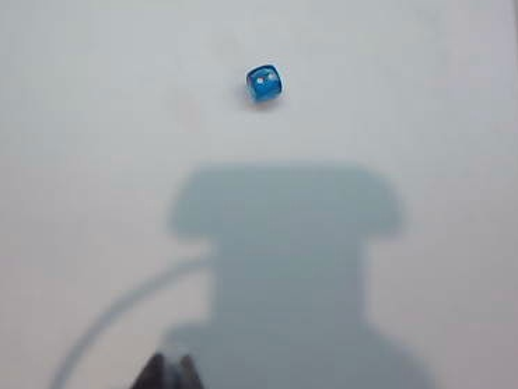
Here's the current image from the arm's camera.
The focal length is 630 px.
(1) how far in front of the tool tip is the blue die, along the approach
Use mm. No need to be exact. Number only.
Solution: 160
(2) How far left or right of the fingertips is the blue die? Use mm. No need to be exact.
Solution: 19 right
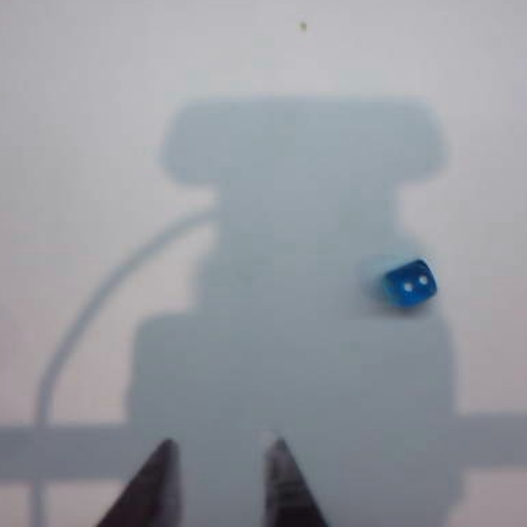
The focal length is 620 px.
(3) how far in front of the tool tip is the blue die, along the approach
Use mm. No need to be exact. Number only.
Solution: 76
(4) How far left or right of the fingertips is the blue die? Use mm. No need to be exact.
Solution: 43 right
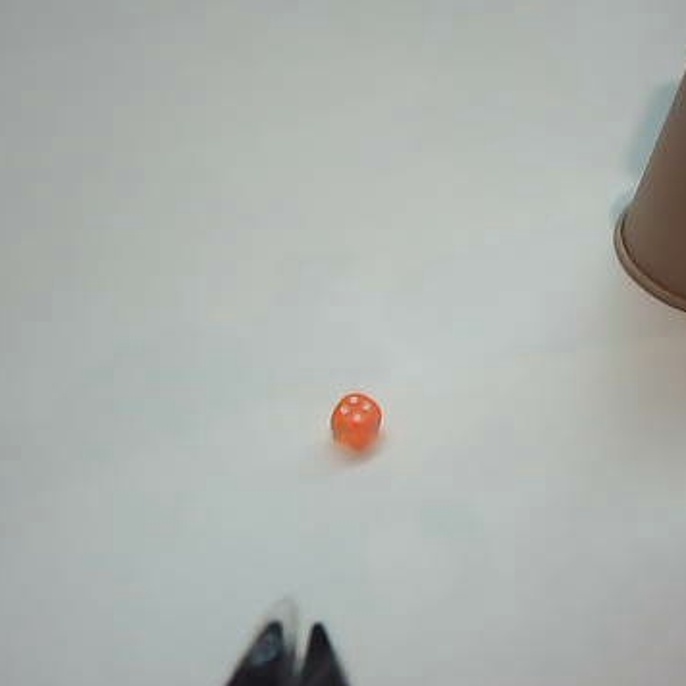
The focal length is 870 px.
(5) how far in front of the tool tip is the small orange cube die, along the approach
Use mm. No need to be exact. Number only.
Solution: 146
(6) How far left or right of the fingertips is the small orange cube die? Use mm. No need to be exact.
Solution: 2 right
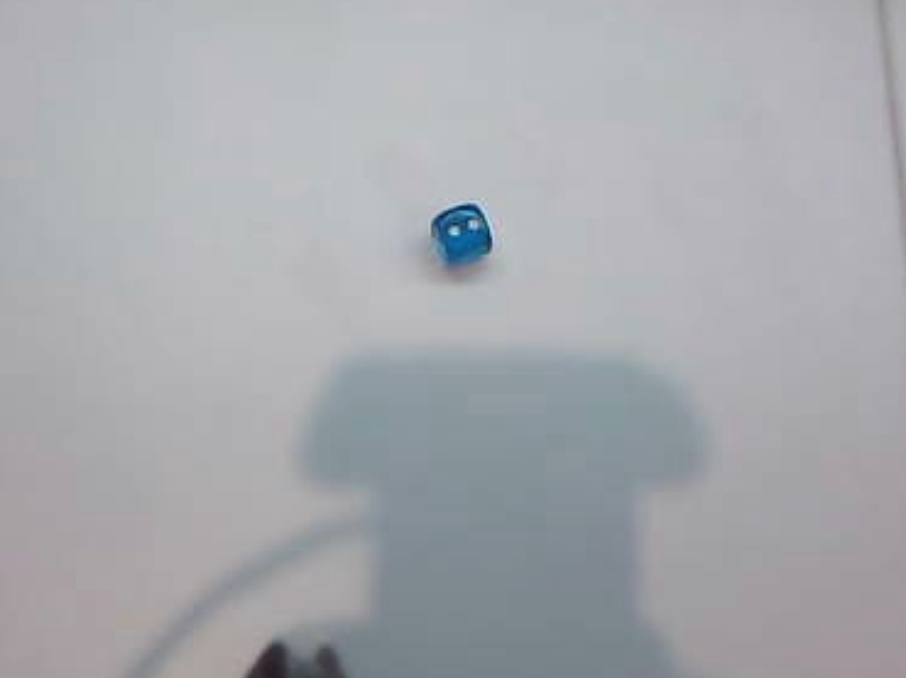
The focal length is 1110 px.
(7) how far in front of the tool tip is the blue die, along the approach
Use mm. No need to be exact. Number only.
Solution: 156
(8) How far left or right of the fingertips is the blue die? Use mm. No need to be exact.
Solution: 20 right
